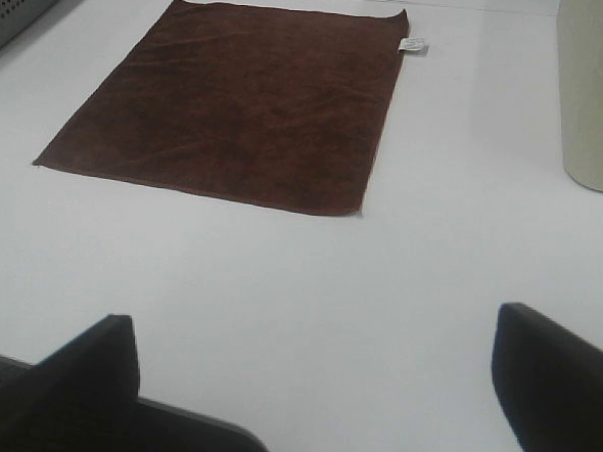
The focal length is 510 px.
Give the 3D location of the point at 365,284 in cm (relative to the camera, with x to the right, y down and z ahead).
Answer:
(5.1, 4.7, 40.8)

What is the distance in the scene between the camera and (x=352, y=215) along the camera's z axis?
45.0 cm

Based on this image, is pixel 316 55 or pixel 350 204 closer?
pixel 350 204

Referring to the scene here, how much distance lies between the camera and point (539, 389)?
10.0 centimetres

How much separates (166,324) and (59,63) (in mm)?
381

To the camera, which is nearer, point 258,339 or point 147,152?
point 258,339

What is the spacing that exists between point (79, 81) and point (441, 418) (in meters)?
0.51

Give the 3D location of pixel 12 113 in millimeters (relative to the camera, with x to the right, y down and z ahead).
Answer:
(-308, -121, 553)

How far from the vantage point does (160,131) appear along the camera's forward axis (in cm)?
52.4

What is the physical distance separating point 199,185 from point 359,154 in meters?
0.15

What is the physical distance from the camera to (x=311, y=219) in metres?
0.45

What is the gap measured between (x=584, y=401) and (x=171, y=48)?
24.03 inches

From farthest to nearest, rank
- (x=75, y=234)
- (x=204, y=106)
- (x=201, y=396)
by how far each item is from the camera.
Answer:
(x=204, y=106) → (x=75, y=234) → (x=201, y=396)

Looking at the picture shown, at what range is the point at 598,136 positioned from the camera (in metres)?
0.41

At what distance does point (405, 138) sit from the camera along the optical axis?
1.656 feet

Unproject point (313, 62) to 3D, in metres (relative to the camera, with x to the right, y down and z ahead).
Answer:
(0.014, -0.187, 0.583)

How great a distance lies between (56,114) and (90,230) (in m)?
0.17

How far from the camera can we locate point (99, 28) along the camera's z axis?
0.65 metres

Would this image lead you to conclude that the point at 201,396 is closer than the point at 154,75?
Yes

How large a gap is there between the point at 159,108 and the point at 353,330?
0.32 metres

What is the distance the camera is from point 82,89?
0.57 metres

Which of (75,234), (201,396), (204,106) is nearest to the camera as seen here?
(201,396)

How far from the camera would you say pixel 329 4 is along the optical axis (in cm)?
65.9
